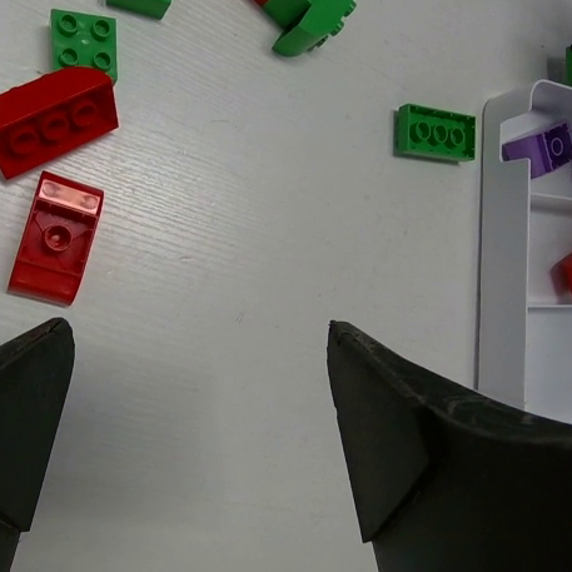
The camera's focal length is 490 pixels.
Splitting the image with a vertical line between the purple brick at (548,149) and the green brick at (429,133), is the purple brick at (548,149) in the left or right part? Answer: right
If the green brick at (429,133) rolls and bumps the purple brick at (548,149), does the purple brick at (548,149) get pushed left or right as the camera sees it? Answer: right
